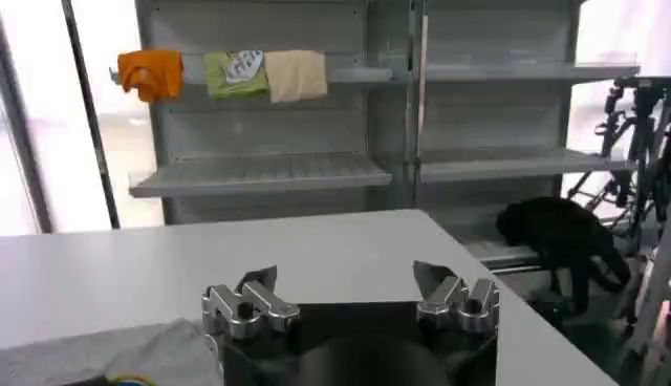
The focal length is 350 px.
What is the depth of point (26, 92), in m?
1.587
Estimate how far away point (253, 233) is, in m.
0.637
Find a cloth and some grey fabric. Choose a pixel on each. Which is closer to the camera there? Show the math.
Cloth: pixel (150, 68), depth ≈ 105.3 cm
Grey fabric: pixel (161, 351), depth ≈ 35.1 cm
Compare the depths: 35.1 < 105.3
Answer: grey fabric
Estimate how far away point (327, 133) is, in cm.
157.2
